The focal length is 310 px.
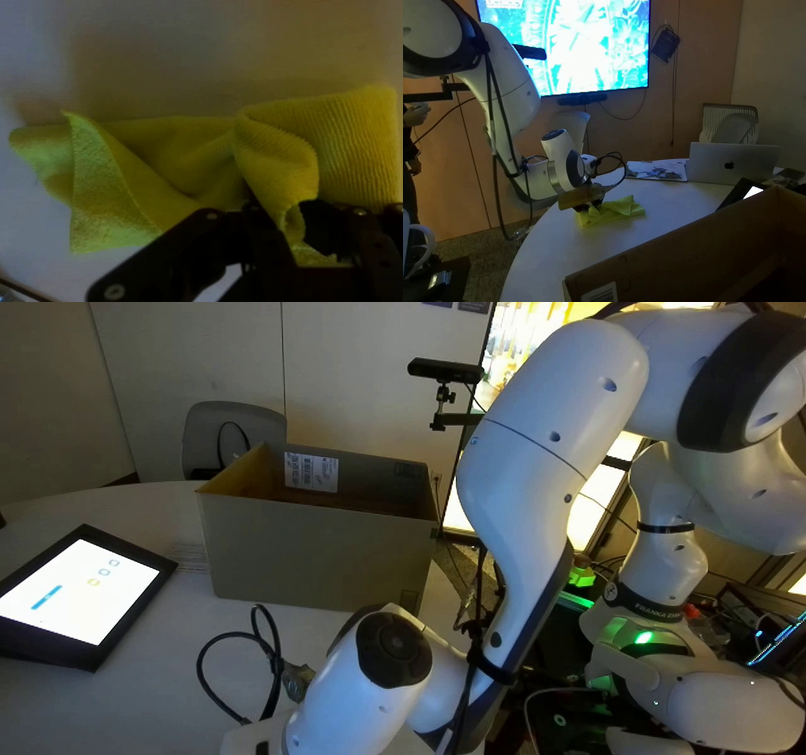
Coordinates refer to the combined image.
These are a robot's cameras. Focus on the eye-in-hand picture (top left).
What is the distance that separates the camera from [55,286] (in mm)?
373

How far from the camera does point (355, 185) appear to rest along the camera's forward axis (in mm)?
134

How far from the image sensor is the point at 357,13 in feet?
0.422

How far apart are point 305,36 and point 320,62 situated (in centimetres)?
1.4

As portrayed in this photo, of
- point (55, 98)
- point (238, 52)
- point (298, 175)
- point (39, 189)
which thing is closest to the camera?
point (298, 175)

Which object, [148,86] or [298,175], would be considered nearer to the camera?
[298,175]

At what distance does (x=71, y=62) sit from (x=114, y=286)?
0.144 meters

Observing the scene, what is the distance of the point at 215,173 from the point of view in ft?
0.571

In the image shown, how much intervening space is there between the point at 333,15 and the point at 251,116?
0.056 metres

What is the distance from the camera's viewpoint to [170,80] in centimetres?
17.2

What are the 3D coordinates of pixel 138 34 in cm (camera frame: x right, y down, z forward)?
(-3.2, -6.1, 16.3)

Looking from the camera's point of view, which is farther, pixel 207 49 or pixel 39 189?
pixel 39 189

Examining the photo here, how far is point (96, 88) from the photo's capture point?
0.190 meters

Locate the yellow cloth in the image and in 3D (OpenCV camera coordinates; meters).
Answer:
(196, 155), at (-0.002, 0.003, 0.175)

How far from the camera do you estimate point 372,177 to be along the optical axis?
0.431 feet

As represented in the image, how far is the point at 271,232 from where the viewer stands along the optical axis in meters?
0.102

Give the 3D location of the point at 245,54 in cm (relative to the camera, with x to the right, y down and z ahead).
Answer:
(2.2, -4.8, 15.2)

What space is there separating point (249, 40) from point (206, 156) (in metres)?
0.065
